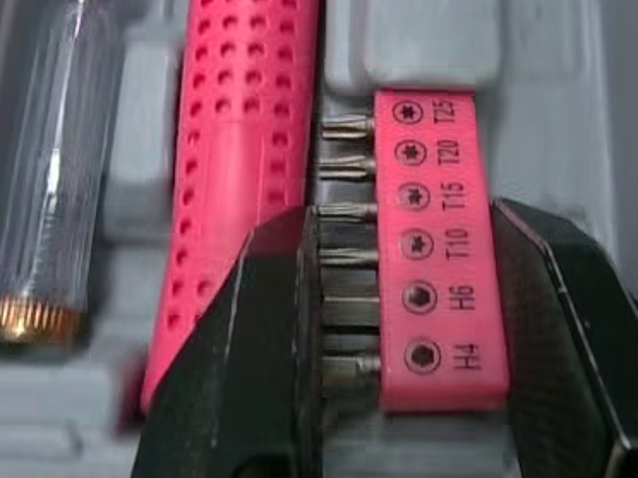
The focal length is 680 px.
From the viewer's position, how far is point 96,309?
0.357 ft

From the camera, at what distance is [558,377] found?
0.067 meters

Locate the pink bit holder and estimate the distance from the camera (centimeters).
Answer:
[443,256], 9.1 centimeters

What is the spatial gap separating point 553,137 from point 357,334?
0.160 feet

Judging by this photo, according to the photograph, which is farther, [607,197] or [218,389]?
[607,197]

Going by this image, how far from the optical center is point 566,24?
4.51 inches

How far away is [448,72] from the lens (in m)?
0.101

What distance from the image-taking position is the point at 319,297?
0.089m

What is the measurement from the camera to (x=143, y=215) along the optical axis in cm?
10.9

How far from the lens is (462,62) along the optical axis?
10.1 cm

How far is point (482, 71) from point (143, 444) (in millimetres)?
71

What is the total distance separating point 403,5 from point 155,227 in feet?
0.174

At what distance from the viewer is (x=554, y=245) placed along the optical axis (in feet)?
0.241

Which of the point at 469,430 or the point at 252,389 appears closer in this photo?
the point at 252,389

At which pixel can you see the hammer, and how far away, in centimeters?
(247, 95), 10.0 centimeters

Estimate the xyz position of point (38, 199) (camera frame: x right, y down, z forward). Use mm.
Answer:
(-42, -6, 105)

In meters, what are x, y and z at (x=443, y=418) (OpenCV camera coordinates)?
(0.017, 0.024, 0.092)

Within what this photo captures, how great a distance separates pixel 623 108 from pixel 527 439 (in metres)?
0.060

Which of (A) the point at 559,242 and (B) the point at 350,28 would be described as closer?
(A) the point at 559,242
